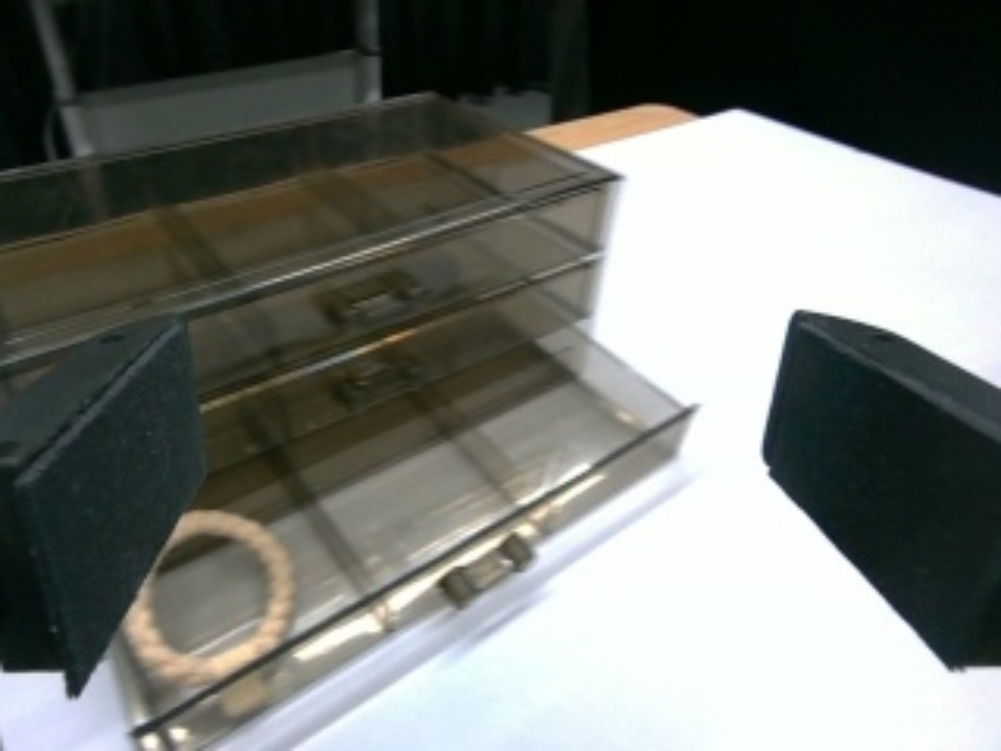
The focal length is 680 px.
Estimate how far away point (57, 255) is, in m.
0.277
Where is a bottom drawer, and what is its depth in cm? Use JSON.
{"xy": [414, 455], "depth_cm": 29.3}
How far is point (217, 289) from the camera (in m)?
0.202
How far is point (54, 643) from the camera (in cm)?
6.8
